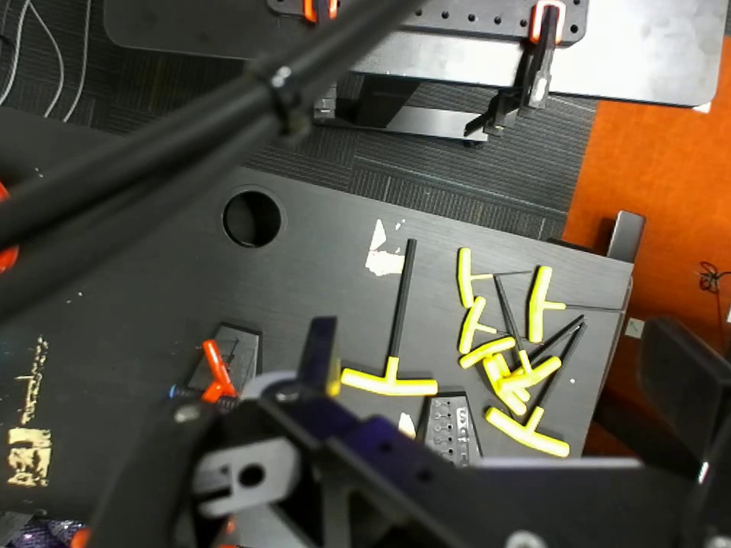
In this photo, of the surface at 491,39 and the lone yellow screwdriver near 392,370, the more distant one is the lone yellow screwdriver near 392,370.
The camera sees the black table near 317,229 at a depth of twenty-eight inches.
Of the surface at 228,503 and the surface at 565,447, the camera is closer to the surface at 228,503.
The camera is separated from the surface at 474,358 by thirty inches.
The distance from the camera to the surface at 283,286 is twenty-nine inches.
